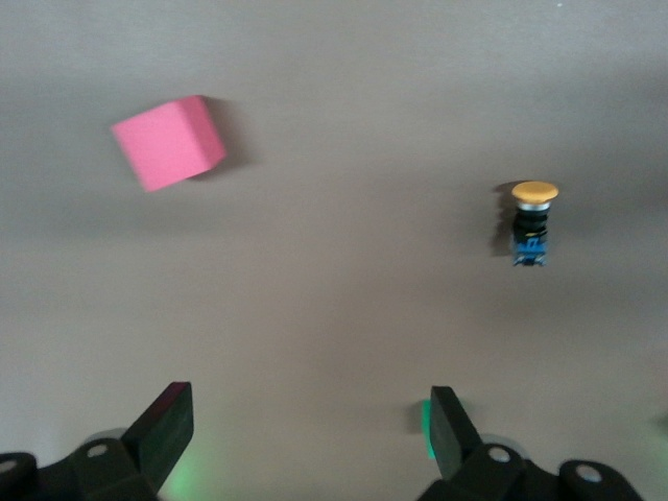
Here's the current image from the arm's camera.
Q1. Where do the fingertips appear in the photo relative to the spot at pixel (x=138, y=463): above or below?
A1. above

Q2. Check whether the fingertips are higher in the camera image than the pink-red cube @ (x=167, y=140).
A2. no

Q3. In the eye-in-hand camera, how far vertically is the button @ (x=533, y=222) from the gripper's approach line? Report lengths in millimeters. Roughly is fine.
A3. 73 mm up

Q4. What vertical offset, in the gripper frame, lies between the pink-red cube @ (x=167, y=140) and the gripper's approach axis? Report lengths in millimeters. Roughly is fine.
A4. 141 mm up

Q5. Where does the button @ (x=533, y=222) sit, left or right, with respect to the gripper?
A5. right

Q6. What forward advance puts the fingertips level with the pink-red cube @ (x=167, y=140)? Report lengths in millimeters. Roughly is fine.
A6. 177 mm

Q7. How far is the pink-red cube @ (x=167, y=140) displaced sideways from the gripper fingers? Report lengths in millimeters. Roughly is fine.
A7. 128 mm left

